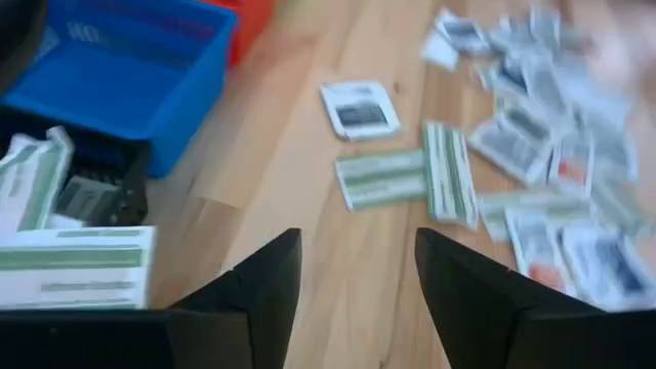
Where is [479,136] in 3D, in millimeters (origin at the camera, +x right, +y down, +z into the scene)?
(117, -40, 259)

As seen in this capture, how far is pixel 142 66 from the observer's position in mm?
250

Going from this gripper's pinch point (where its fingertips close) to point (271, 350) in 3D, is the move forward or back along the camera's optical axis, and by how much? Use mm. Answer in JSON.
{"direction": "back", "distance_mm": 37}

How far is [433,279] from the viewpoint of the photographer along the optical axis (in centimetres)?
9.1

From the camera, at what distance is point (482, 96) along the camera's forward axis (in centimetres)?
28.8

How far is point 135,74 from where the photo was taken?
24.5 cm

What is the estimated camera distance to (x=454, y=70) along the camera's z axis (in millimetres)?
302

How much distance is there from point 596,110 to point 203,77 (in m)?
0.327

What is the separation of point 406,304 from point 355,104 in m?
0.154

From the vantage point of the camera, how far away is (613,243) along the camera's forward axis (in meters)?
0.224

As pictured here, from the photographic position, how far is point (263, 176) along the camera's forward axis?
21.8cm

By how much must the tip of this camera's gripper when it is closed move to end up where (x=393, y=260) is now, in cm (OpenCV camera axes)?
(2.7, 2.5, 8.9)

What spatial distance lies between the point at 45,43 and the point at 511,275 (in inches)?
12.65

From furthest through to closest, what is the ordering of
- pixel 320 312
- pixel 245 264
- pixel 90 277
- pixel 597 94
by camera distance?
pixel 597 94 → pixel 320 312 → pixel 90 277 → pixel 245 264

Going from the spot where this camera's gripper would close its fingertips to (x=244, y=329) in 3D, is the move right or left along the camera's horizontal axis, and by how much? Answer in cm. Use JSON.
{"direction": "left", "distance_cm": 2.5}

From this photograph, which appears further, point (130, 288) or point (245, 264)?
point (130, 288)

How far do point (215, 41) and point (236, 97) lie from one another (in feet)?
0.195

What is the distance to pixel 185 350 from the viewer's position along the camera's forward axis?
1.48 inches

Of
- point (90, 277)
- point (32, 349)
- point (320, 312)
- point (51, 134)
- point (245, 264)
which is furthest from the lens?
point (320, 312)

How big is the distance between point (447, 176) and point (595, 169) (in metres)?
0.126

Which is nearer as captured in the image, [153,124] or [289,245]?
[289,245]

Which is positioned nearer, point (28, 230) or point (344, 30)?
point (28, 230)

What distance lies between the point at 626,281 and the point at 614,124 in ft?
0.499

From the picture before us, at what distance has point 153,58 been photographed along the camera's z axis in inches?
9.84

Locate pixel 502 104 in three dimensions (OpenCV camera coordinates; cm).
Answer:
(14.8, -7.2, 28.4)

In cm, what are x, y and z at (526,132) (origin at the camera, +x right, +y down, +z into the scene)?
(15.9, -4.4, 26.7)

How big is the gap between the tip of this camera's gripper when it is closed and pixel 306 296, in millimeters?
85
